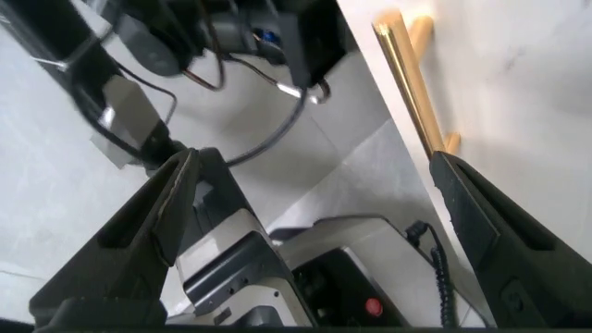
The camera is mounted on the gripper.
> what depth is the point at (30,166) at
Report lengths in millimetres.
584 millimetres
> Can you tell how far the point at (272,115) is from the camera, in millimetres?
770 millimetres
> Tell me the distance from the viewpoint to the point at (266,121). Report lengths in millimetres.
775 millimetres
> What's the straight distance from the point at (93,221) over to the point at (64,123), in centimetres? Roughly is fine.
26 centimetres
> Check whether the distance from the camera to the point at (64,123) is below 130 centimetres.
yes
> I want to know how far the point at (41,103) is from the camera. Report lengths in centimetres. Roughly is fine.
53 centimetres
